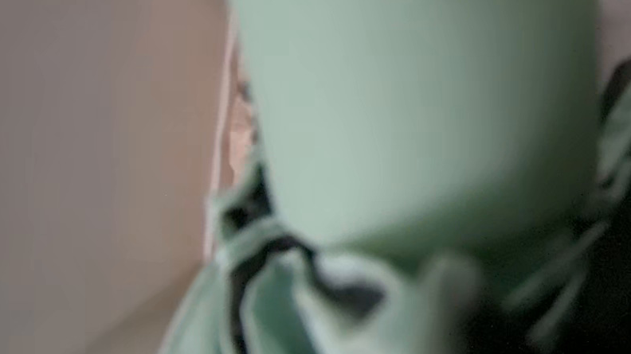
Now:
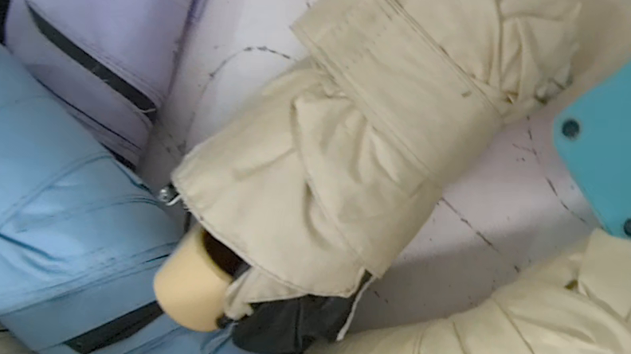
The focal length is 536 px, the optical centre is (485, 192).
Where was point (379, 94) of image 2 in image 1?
out of view
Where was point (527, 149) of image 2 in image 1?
out of view
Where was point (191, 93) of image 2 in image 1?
out of view
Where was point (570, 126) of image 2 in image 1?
out of view
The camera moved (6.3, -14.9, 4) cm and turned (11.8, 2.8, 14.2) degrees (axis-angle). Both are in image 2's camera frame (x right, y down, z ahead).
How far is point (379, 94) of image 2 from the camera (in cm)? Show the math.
Same point in image 1: out of view, so can't triangulate
Estimated depth ~ 16.3 cm
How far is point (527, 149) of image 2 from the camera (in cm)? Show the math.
Same point in image 1: out of view, so can't triangulate
Estimated depth ~ 21.1 cm
